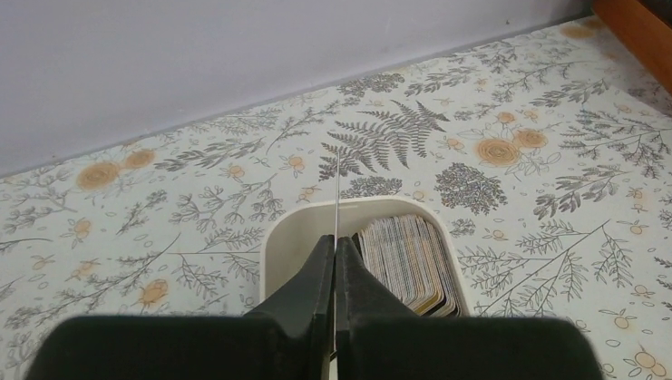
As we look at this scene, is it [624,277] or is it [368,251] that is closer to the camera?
[368,251]

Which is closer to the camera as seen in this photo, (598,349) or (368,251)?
(368,251)

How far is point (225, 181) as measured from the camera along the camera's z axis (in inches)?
14.35

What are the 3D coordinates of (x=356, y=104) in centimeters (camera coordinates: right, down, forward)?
(2.3, -9.5, 43.7)

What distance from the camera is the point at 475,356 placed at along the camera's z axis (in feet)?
0.10

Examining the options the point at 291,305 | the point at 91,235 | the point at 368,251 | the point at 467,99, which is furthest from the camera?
the point at 467,99

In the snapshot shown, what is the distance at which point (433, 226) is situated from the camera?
218 millimetres

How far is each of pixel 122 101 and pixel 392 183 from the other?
0.29 m

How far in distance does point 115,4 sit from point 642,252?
47.5 cm

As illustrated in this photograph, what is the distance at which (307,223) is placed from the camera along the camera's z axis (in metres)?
0.23

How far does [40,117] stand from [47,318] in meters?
0.21

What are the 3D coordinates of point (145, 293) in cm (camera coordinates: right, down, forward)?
(-14.1, 7.7, 28.8)

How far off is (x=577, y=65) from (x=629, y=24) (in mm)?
93

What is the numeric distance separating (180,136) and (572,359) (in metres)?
0.43

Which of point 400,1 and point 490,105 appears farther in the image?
point 400,1

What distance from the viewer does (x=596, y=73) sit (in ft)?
1.49

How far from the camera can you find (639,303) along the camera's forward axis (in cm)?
25.7

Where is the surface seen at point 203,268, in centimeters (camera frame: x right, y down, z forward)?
(-10.2, 6.1, 29.9)

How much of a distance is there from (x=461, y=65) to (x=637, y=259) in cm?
29.5

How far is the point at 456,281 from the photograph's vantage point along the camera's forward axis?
0.19 meters

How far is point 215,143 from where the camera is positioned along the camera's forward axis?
1.325 ft

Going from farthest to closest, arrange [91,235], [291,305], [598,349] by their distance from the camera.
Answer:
[91,235] → [598,349] → [291,305]

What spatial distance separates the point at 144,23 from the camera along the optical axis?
1.190 ft
